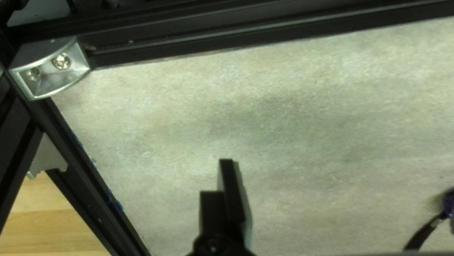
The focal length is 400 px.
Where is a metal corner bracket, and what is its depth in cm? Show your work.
Pixel: (49, 66)
Endpoints: (14, 79), (83, 51)
Span in pixels = √((83 − 14)² + (79 − 51)²) = 74 px
Real span ≈ 3.5 cm
Distance = focal length × real span / span in pixels = 400 × 3.5 / 74 = 18.9 cm
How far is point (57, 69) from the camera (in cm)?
19.7
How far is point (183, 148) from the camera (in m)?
0.244
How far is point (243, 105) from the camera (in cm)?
21.3
